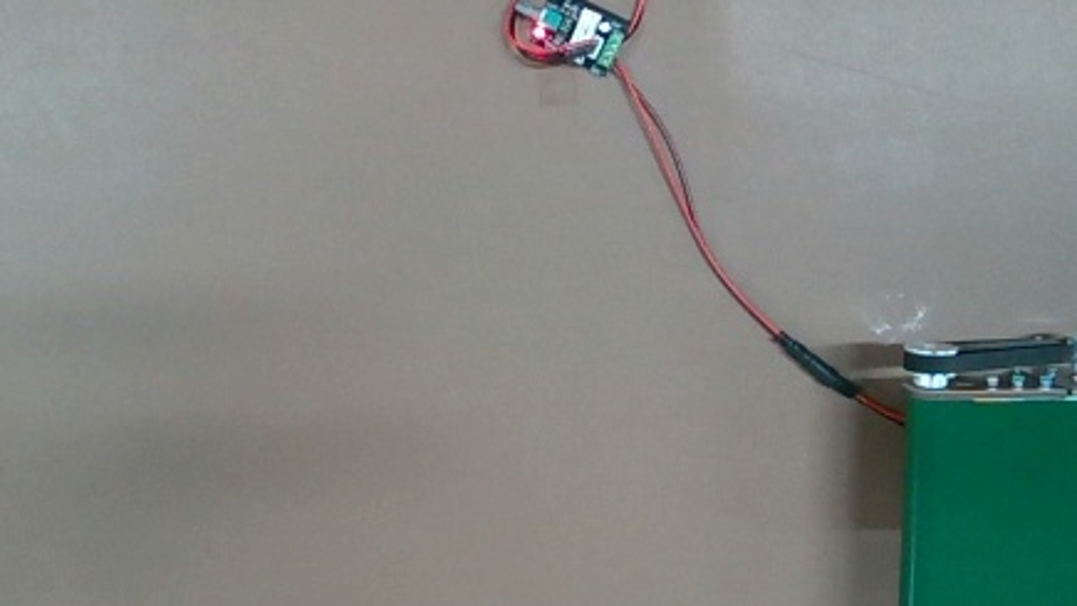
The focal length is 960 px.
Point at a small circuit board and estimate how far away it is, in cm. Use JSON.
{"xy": [580, 30], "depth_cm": 55.2}
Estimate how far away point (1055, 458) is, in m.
0.515
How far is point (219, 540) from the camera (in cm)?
60.6
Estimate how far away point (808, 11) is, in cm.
55.6
